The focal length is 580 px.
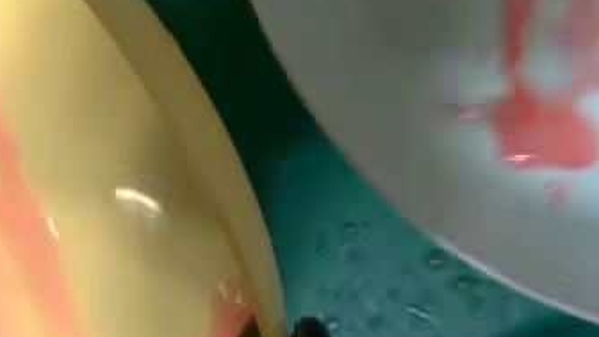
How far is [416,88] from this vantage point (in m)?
0.106

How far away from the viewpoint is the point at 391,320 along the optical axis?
0.453ft

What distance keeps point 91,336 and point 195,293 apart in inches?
1.28

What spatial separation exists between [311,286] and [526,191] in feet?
0.176

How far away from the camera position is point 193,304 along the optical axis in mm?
126

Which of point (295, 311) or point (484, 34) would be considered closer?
point (484, 34)

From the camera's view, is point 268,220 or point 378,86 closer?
point 378,86

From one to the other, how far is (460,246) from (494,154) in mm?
19

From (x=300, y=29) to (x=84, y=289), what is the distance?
0.269 feet

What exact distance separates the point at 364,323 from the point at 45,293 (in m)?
0.077

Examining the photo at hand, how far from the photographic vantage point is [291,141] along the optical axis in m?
0.126

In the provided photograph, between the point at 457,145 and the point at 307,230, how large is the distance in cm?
4.1

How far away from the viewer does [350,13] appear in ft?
0.331

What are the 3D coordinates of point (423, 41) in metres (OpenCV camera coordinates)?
(0.022, -0.023, 0.104)

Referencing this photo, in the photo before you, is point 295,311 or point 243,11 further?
point 295,311

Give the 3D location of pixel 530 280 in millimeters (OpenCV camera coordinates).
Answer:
(43, 21, 110)

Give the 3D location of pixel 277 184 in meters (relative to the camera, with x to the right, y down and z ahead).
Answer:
(-0.005, 0.003, 0.130)

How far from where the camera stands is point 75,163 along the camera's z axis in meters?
0.127

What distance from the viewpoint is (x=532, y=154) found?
0.366 ft

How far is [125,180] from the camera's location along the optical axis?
0.126m

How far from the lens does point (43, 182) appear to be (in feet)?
0.429
